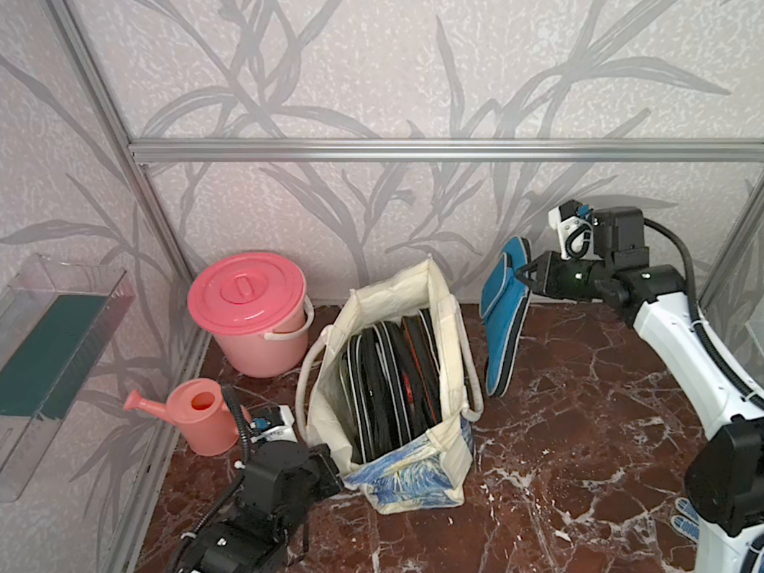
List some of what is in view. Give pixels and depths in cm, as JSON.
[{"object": "aluminium cage frame", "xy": [192, 316], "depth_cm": 96.7}, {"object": "pink bucket with lid", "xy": [258, 308], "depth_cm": 97.4}]
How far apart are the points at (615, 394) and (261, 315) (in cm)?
70.8
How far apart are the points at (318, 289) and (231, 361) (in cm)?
27.1
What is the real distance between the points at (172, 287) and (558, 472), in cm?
89.9
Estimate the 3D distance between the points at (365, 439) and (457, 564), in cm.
25.6
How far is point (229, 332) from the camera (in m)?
0.950
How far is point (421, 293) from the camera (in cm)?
94.4
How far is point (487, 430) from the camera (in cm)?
101.9
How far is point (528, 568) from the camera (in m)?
0.855
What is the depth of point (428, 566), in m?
0.859
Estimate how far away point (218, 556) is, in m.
0.548
